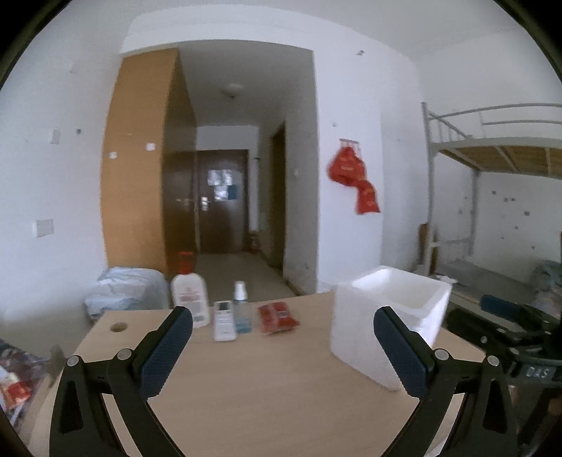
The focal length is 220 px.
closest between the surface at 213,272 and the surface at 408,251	The surface at 408,251.
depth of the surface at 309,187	1.86 m.
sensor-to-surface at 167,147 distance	1.52 m.
